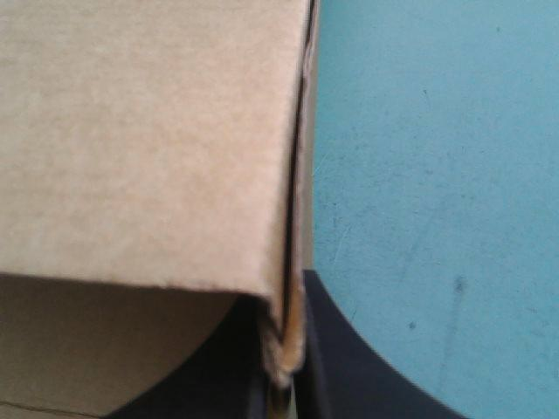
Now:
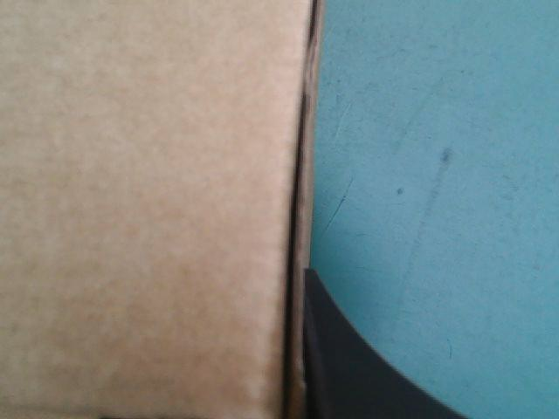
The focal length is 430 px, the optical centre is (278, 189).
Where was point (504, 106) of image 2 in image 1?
[514, 231]
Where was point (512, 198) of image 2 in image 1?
[543, 335]
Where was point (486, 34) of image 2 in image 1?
[481, 161]
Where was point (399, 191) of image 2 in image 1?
[411, 325]
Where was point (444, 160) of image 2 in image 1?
[458, 289]
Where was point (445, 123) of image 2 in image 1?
[453, 248]
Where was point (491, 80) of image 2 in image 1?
[495, 205]
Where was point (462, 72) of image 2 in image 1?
[463, 196]
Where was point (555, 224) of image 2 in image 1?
out of view
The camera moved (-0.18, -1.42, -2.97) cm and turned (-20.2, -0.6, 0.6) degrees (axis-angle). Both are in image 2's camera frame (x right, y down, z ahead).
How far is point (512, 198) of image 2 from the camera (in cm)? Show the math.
Match in image 1: (543, 335)
Lens distortion: small
Without the rotation = (543, 335) rotated by (20.2, 0.6, -0.6) degrees = (536, 176)
Disparity in x = 536 - 512 = 24 px
Pixels from centre = 536 - 278 = 258 px
Depth = (focal length * move right - pixels from centre * move ahead) / disparity = (430 * (-0.18) - 258 * (-2.97)) / 24 = (-77.4 - (-766.26)) / 24 = 688.86 / 24 = 28.7 cm
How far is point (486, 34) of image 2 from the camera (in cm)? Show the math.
Match in image 1: (481, 161)
Lens distortion: small
Without the rotation = (481, 161) rotated by (20.2, 0.6, -0.6) degrees = (505, -5)
Disparity in y = -5 - 34 = -39 px
Pixels from centre = -5 - 189 = -194 px
Depth = (focal length * move down - pixels from centre * move ahead) / disparity = (430 * (-1.42) - (-194) * (-2.97)) / (-39) = (-610.6 - 576.18) / (-39) = -1186.78 / (-39) = 30.4 cm
